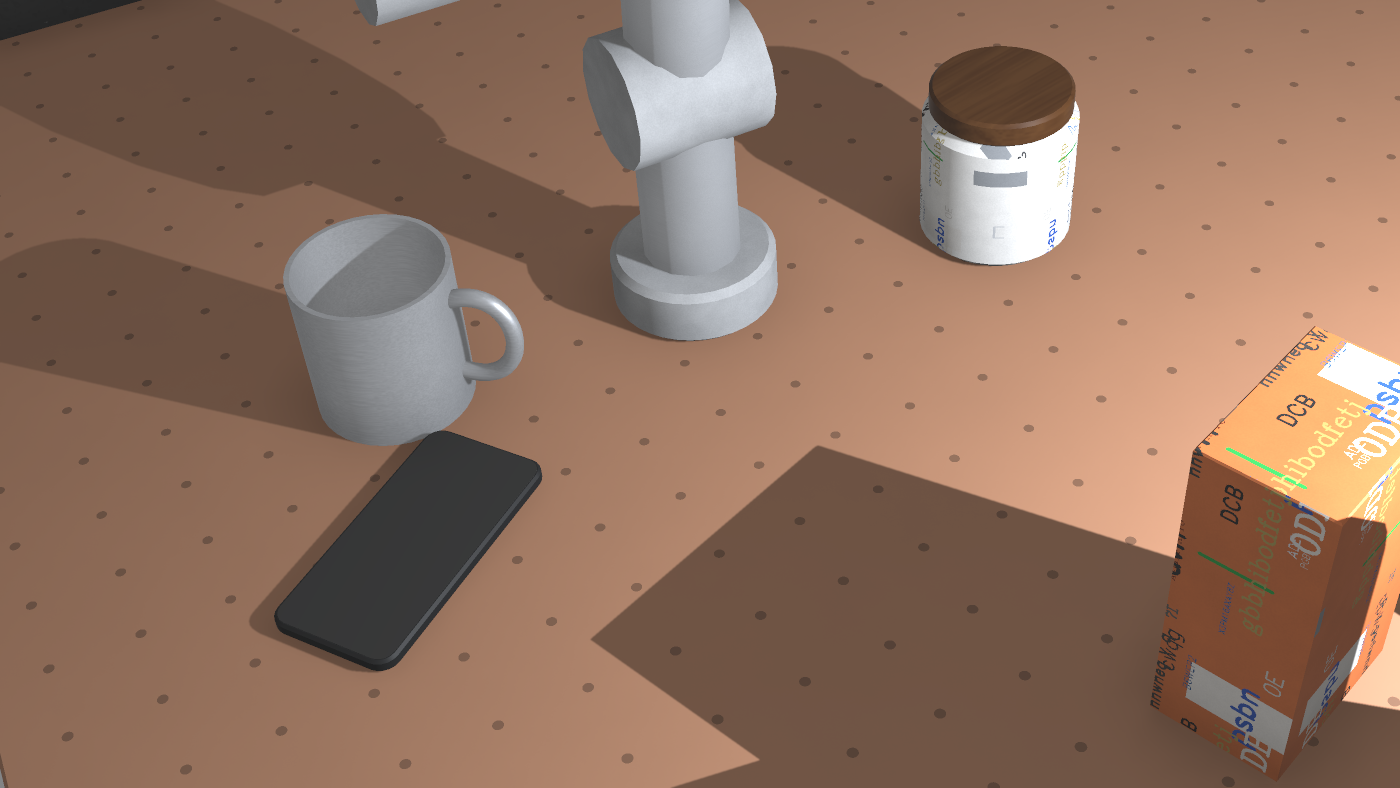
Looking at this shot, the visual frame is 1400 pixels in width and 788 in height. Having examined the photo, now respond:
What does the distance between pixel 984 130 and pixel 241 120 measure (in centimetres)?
52.4

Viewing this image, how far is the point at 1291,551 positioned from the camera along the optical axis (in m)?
0.73

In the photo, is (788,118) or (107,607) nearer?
(107,607)

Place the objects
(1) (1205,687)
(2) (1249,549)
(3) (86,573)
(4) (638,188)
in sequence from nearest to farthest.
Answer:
(2) (1249,549), (1) (1205,687), (3) (86,573), (4) (638,188)

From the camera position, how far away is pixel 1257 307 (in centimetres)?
104.6

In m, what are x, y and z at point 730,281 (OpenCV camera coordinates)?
(0.017, -0.063, 1.038)

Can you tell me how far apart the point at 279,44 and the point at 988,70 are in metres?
0.54

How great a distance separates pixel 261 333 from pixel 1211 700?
1.907 feet

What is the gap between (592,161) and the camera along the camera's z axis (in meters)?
1.19

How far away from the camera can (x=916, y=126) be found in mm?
1195

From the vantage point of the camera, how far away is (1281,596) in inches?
29.39

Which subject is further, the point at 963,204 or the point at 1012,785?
the point at 963,204

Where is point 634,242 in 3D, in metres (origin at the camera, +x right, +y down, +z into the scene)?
(-0.038, -0.088, 1.069)

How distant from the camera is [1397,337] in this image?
3.348 ft

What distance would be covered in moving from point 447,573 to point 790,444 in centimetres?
19.7

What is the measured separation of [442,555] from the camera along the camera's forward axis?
93.6cm

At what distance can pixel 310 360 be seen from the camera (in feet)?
3.24
